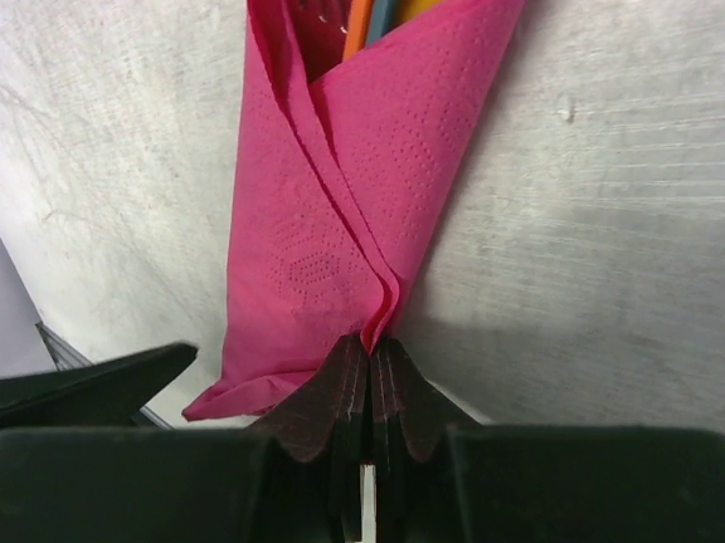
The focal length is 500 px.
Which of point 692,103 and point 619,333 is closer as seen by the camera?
point 692,103

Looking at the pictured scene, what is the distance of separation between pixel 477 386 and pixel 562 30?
0.088m

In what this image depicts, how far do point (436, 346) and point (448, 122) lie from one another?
0.065m

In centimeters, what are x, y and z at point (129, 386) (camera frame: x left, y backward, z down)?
(9.8, -20.8, 4.8)

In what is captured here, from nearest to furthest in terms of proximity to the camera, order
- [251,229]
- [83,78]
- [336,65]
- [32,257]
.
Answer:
[336,65]
[251,229]
[83,78]
[32,257]

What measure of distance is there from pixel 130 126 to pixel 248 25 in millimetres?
127

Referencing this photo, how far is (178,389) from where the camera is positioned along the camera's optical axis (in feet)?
1.108

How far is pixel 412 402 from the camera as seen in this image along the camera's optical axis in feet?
0.296

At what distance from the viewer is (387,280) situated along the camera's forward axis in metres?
0.128

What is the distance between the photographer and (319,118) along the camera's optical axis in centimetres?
12.1

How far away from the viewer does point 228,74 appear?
6.14 inches

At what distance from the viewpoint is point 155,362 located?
0.208m

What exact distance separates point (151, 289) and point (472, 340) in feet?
0.730

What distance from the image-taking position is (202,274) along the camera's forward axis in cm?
23.2

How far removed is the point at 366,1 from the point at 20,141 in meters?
0.357

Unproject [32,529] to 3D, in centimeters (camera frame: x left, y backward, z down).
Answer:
(2.0, -2.9, 1.5)

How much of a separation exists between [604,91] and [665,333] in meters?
0.047

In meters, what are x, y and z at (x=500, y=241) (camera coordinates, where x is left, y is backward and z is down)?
(-0.031, -0.111, -0.007)

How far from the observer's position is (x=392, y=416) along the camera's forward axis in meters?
0.084

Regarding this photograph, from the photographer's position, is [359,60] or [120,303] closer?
[359,60]

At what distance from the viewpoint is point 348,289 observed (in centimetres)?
13.6

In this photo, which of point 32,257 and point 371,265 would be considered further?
point 32,257

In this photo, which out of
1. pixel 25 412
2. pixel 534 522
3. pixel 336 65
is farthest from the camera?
pixel 25 412
